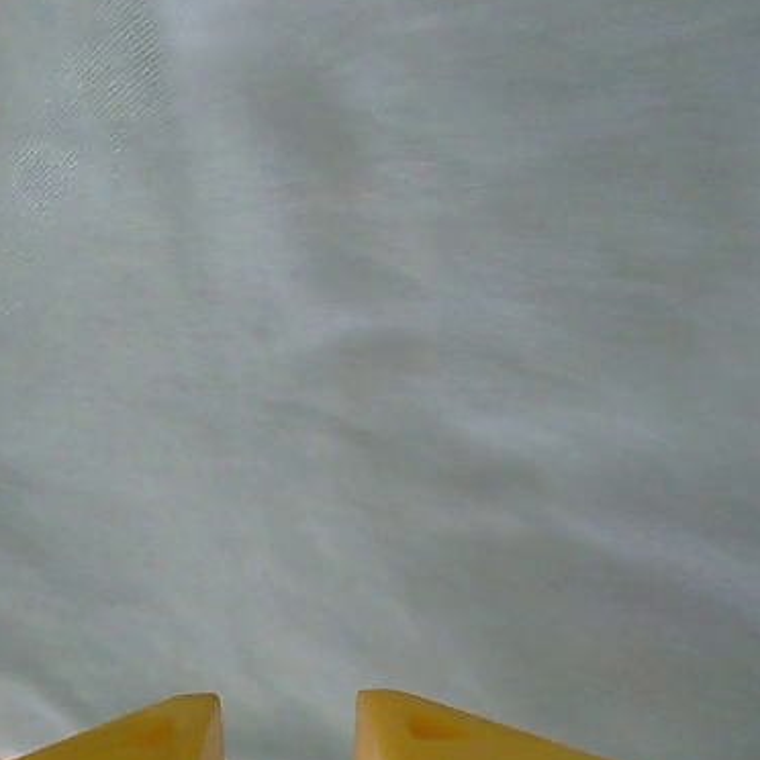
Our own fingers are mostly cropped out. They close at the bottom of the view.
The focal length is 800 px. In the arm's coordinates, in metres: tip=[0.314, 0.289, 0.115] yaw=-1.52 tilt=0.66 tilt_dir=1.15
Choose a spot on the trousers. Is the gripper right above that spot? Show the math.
Trousers: at (397, 307)
Going straight down, the gripper lands at: (518, 548)
Gap right in the picture: about -0.028 m
Gap up in the picture: about 0.048 m
Picture right, in the arm's axes = (cos(yaw), sin(yaw)) = (cos(-1.52), sin(-1.52)) = (0.051, -0.999)
Picture up, in the arm's axes = (-sin(yaw), cos(yaw)) = (0.999, 0.051)
Move = gap right * picture right + gap up * picture up = -0.028 * (0.051, -0.999) + 0.048 * (0.999, 0.051) = (0.047, 0.030) m
New position = tip + move = (0.314, 0.289) + (0.047, 0.030) = (0.361, 0.319) m
Distance to move = sqrt(0.047^2 + 0.030^2) = 0.056 m
Lined up (within 0.02 m)? 0.056 >= 0.02, so no
